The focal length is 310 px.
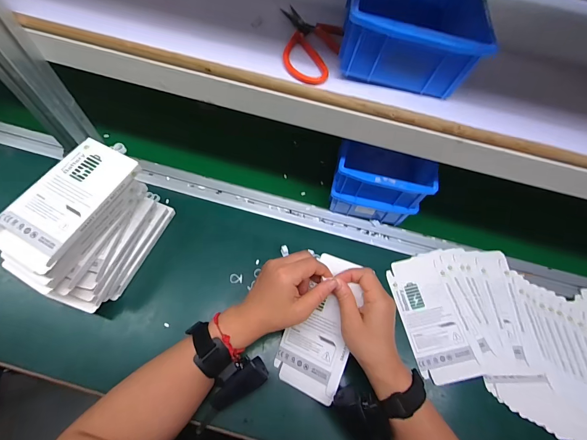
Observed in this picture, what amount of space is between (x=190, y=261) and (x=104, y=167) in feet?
0.605

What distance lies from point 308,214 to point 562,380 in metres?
0.414

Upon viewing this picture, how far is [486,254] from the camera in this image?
1.586 ft

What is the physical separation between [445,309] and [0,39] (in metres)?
0.634

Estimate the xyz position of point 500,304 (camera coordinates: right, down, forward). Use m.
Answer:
(0.303, 0.125, 0.451)

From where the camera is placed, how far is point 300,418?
38.3cm

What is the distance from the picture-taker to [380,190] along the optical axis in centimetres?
43.9

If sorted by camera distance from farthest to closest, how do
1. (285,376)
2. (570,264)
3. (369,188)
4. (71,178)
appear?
(570,264) > (369,188) > (285,376) > (71,178)

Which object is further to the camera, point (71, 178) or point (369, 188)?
point (369, 188)

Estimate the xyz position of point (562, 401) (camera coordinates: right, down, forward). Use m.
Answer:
(0.349, 0.236, 0.400)

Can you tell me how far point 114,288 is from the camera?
1.349 ft

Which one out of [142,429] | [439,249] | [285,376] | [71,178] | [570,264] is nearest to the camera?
[142,429]

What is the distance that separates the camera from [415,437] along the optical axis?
12.89 inches

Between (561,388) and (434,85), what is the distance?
1.388 feet

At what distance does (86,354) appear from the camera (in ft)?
1.298

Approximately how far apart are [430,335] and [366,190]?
8.85 inches

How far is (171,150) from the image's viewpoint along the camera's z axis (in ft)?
2.062

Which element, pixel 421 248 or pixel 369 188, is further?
pixel 421 248

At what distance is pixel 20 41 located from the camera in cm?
34.1

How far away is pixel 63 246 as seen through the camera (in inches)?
12.47

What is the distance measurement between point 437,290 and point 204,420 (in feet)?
1.202

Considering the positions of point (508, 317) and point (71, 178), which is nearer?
point (71, 178)

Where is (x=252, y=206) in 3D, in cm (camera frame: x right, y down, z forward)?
(-7.0, -2.2, 51.5)
